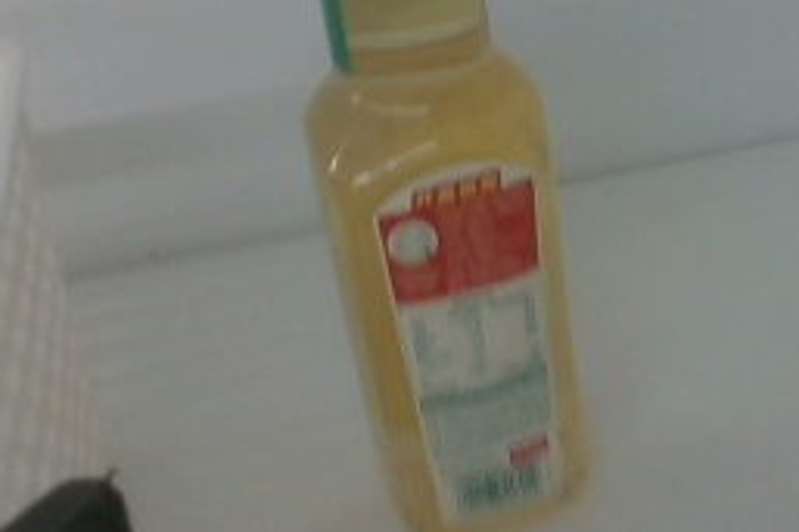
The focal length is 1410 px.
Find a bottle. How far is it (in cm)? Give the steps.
Pixel: (430, 141)
Edges: (318, 192), (547, 146)
Span in the image = sqrt((547 - 318)**2 + (192 - 146)**2) = 234 px
Real span ~ 6.1 cm
Distance from the camera = focal length * real span / span in the image = 1410 * 6.1 / 234 = 36.8 cm
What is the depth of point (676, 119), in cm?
58.8
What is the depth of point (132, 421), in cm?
48.8
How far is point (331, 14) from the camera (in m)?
0.352
